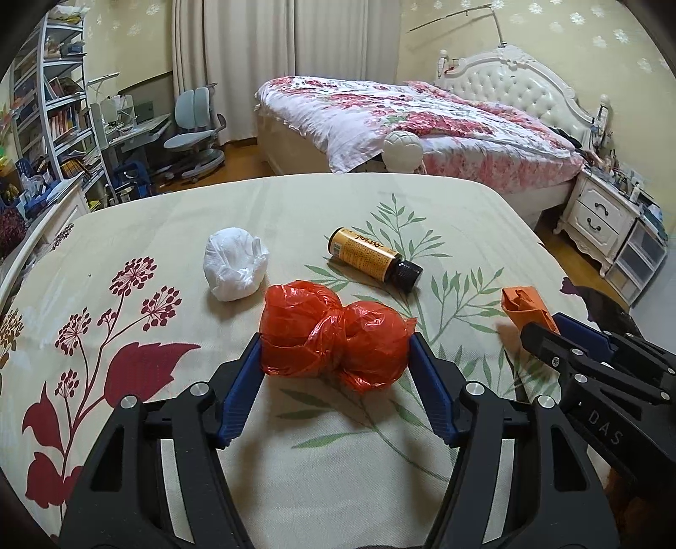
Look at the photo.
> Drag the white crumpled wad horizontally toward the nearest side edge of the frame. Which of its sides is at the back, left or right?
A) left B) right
B
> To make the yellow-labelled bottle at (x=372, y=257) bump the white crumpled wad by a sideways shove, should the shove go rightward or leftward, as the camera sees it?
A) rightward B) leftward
B
